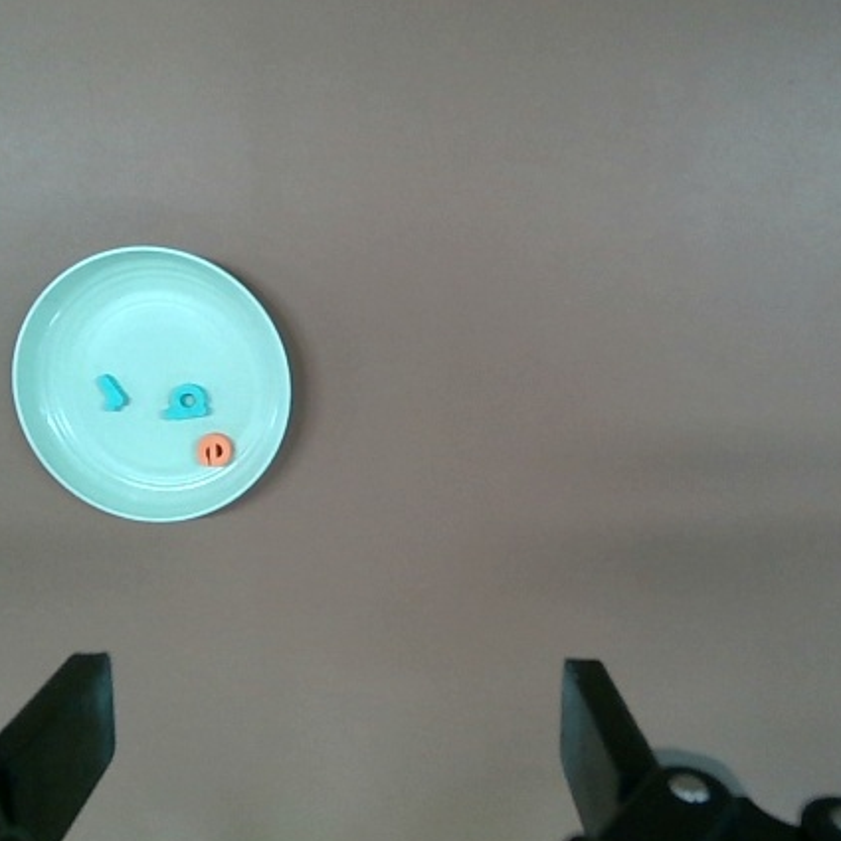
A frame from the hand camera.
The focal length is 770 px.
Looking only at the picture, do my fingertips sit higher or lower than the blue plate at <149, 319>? lower
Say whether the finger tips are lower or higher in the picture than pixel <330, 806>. higher
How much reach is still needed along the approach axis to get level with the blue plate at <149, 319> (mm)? 404 mm
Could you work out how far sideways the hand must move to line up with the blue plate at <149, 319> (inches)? left: 6.4 in
